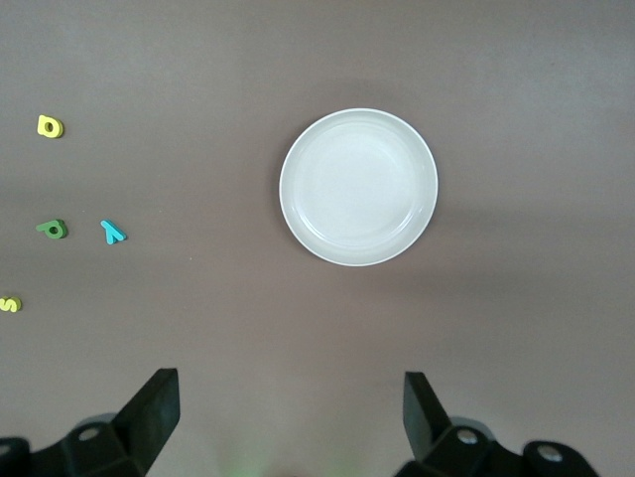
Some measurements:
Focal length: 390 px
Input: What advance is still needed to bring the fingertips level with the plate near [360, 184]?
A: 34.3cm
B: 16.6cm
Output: A
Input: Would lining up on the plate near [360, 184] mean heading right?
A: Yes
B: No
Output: A
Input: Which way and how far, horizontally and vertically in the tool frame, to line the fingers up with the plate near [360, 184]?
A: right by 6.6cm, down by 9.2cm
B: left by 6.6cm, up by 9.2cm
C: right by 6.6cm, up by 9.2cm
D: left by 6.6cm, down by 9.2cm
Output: C
